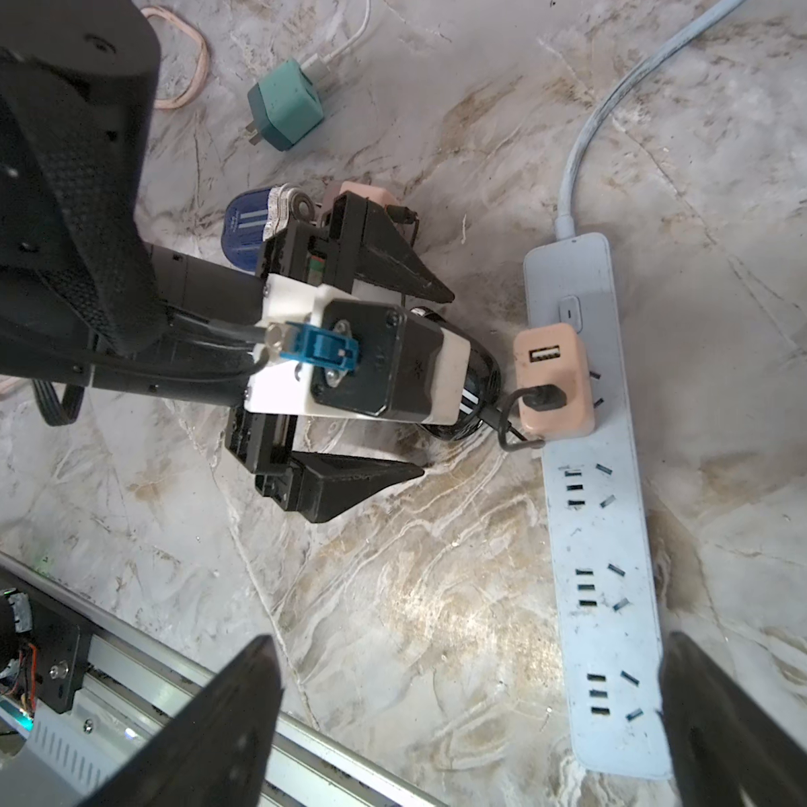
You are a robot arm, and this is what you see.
Moving straight from the camera at a steady speed, which of the power strip near 596,560 or the teal charger near 286,103 would be reached sooner? the power strip
Would turning the camera left swing it toward or away from the pink adapter near 554,377? away from
Someone behind the camera has a finger on the teal charger near 286,103. Should I tell them to slide it right or left to reach the power strip near 596,560? right
Starting at the power strip near 596,560 in the picture, which horizontal direction leads toward the teal charger near 286,103, left or right? left
Suppose you skip the teal charger near 286,103 except when it is farther from the camera than the power strip near 596,560. Do you skip the teal charger near 286,103? no
